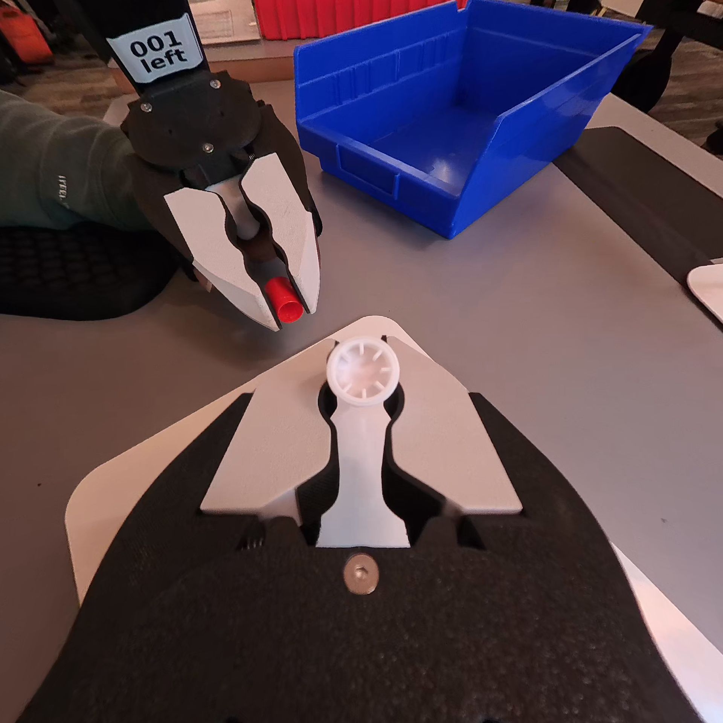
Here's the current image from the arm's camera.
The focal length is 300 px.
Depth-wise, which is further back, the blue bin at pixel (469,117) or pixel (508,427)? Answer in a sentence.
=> The blue bin at pixel (469,117), it's more distant.
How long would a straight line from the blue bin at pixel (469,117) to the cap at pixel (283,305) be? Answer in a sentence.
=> I get 17.7 inches.
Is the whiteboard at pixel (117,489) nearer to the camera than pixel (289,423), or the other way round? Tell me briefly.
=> Closer: pixel (289,423)
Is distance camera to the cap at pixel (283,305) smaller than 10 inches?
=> yep
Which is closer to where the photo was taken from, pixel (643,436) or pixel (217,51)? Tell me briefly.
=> Pixel (643,436).
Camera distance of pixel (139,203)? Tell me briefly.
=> Looks like 6.5 inches.
